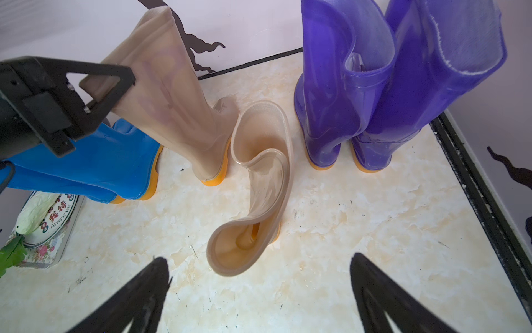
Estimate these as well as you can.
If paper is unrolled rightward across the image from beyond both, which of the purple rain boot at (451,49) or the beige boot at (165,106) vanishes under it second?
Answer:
The purple rain boot
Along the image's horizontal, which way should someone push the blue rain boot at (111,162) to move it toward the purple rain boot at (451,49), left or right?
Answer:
Right
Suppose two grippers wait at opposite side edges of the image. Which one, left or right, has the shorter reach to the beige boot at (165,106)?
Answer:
Left
